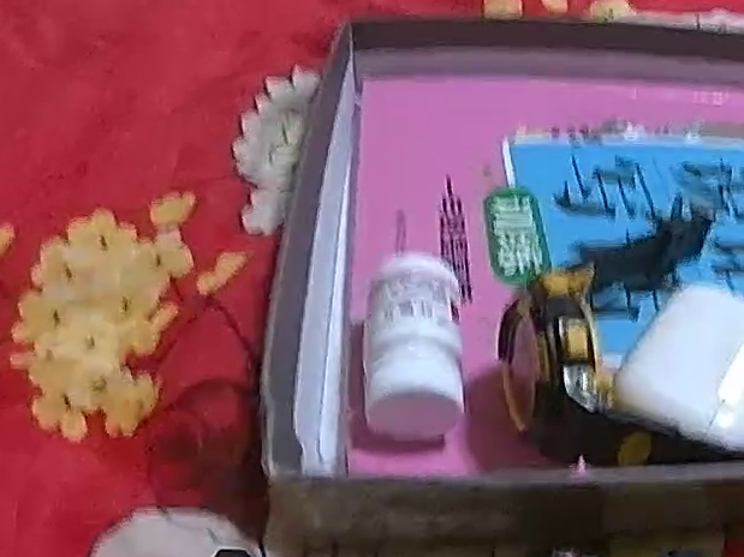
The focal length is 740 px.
(1) Compared to the shallow grey tray located at (423, 497), does the yellow-black watch located at (570, 358) lie to the left or the right in this wrist-camera image?
Solution: right
(2) I'm curious, is the white pill bottle located at (414, 348) narrower than 1 centimetre? Reply YES or NO.
Solution: NO.
(3) is the yellow-black watch located at (570, 358) left or right of the white earbud case located at (700, 371) in this picture?
Solution: left
(4) From the camera's view, compared with the white earbud case located at (700, 371), is the white pill bottle located at (414, 348) right or left?
Solution: left
(5) Compared with the yellow-black watch located at (570, 358), is the shallow grey tray located at (423, 497) down or up in the picture?
Solution: down
(6) For moving the shallow grey tray located at (423, 497) to the white pill bottle located at (414, 348), state the direction in the image: up or down.
Solution: up
